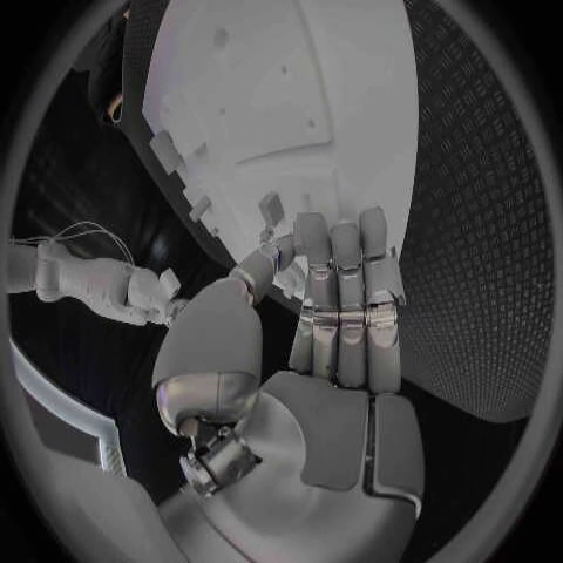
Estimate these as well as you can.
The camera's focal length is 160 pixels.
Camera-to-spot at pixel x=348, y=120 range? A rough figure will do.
0.07 m
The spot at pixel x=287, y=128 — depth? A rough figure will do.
0.09 m
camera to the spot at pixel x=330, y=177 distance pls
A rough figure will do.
0.10 m
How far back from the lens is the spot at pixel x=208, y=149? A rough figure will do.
0.15 m
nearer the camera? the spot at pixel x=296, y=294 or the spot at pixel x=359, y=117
the spot at pixel x=359, y=117
